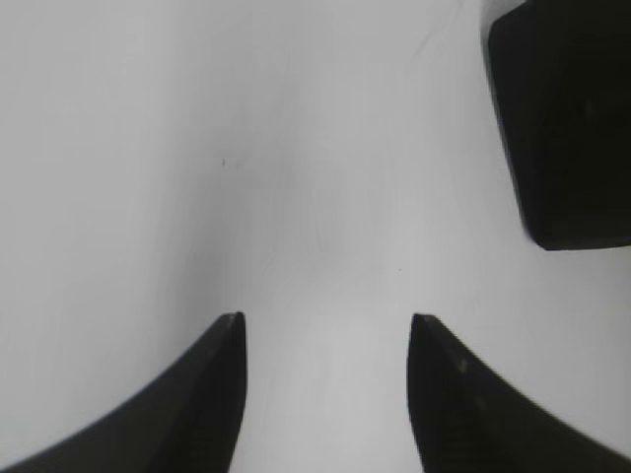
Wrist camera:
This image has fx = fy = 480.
**In this picture, how far from the camera is the point at (367, 208)? Round it.**
about 0.32 metres

**Is the point at (483, 282) out past 0.5 metres from the camera?**
no

**How far off is the point at (393, 392) from whoever took this picture? Round it.**
about 0.32 metres

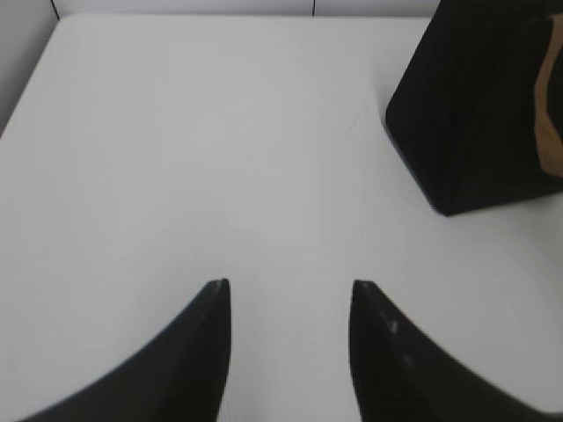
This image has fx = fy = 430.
**In this picture, how far from the camera is the point at (244, 38)? Round it.**
about 0.64 metres

**Is the bag at (479, 105) out past 0.18 metres from the camera?**
yes

**How far off is the point at (104, 387) from whoever took this picture? Round it.**
about 0.07 metres

